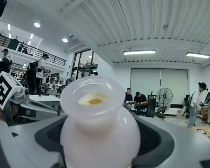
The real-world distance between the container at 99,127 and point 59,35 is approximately 7.46m.
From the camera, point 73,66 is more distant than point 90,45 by 4.57m.
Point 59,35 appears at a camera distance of 4.67m.
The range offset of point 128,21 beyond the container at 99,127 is 1.36m.
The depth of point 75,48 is 6.48m.
